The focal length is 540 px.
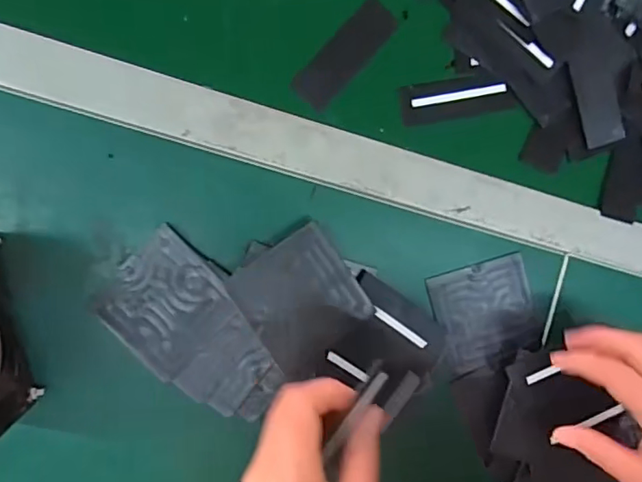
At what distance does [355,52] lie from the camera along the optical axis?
40.7cm

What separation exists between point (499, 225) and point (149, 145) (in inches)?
10.54

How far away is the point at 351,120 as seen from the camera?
0.406 metres

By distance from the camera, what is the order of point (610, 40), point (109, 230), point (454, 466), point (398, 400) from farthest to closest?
point (454, 466) > point (610, 40) > point (109, 230) > point (398, 400)

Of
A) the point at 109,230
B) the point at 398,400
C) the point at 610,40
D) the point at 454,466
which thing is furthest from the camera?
the point at 454,466

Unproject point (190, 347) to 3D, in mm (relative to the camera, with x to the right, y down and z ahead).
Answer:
(-91, 74, 377)

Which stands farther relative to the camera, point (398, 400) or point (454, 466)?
point (454, 466)

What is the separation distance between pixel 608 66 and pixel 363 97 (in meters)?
0.190

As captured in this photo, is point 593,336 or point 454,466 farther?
point 454,466

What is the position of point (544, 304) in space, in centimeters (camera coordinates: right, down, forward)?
(17.9, 5.0, 43.3)

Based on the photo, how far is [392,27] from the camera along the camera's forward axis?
1.349ft

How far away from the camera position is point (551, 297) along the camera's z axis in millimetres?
434

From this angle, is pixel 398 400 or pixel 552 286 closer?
pixel 398 400

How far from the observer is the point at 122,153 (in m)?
0.376

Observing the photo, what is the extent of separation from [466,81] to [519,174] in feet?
0.277

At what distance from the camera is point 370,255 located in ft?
1.337

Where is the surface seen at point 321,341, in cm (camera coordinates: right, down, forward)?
(0.0, 7.1, 38.6)

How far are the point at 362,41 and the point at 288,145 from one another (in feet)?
0.321

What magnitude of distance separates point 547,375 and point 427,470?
0.199 meters

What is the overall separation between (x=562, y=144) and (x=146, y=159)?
31.7 centimetres

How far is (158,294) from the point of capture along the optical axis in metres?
0.376

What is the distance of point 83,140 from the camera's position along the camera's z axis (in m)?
0.370

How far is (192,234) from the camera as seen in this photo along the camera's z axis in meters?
0.383
